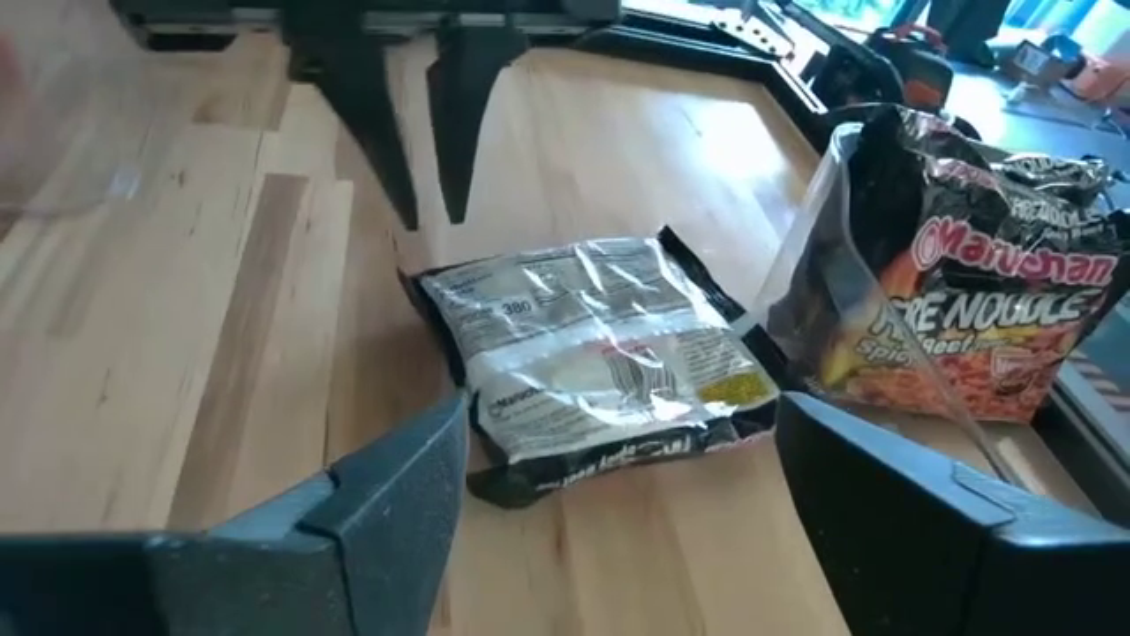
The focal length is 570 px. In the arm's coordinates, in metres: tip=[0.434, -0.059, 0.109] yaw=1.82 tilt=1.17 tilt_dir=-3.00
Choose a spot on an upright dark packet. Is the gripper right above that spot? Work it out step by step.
Upright dark packet: pixel (963, 290)
Where the gripper would land: (523, 618)
Error right in the image ≈ 0.174 m
Error up in the image ≈ 0.123 m
Image right, in the arm's axes = (cos(yaw), sin(yaw)) = (cos(1.82), sin(1.82)) = (-0.247, 0.969)
Image up, in the arm's axes = (-sin(yaw), cos(yaw)) = (-0.969, -0.247)
Move = error right × image right + error up × image up = 0.174 × (-0.247, 0.969) + 0.123 × (-0.969, -0.247) = (-0.162, 0.138) m
Goal = tip + move = (0.434, -0.059) + (-0.162, 0.138) = (0.272, 0.079) m
Distance to move = √((-0.162)² + 0.138²) = 0.213 m
Lined up (within 0.02 m)? 0.213 ≥ 0.02, so no
